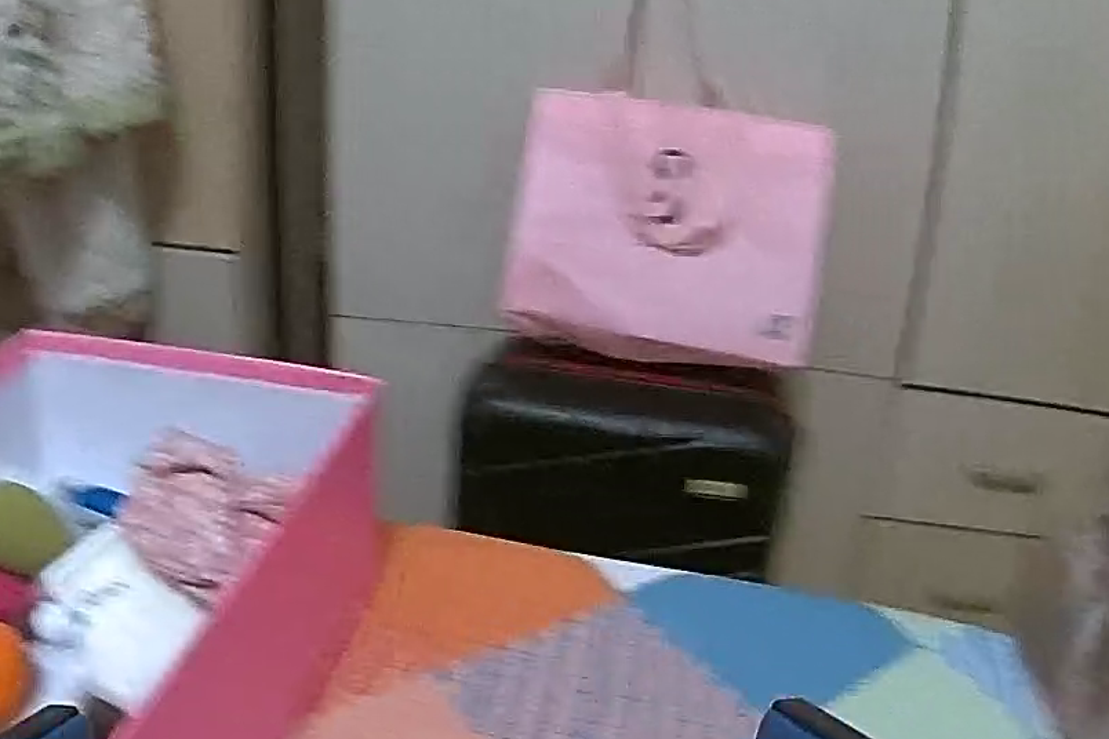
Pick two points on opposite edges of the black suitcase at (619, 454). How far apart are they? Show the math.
Physical size: about 33.5 cm
Opposite edges: (459, 429), (785, 480)
Size in pixels = sqrt((785 - 459)^2 + (480 - 429)^2) = 330 px
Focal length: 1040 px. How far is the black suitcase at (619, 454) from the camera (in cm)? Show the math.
Distance = focal length * physical size / size in pixels = 1040 * 33.5 / 330 = 105.6 cm
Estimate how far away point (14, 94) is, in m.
1.057
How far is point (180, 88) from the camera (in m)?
1.283
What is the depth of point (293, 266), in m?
1.454
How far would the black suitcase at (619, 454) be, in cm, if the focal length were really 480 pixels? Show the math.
Distance = focal length * physical size / size in pixels = 480 * 33.5 / 330 = 48.7 cm
